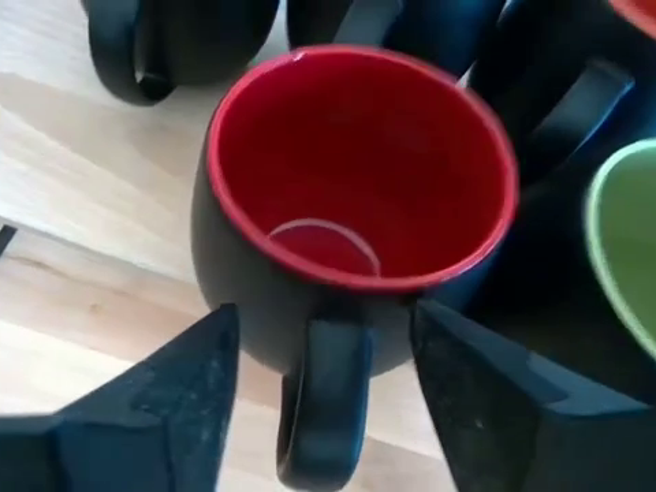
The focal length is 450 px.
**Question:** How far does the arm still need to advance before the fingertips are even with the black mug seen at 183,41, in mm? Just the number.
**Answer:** 130

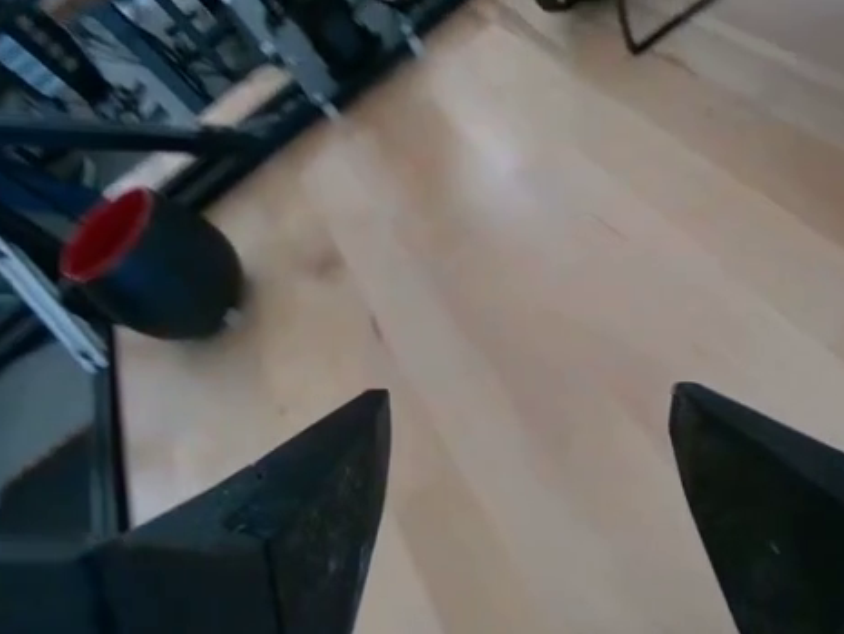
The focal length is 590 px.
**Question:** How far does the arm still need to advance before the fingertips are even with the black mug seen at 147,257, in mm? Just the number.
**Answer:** 311

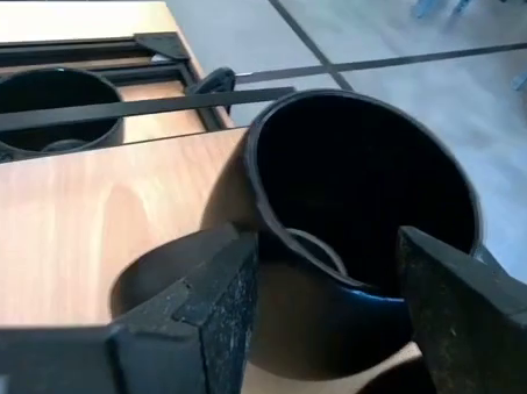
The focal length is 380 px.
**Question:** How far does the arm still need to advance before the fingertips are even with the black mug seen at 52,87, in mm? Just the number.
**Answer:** 267

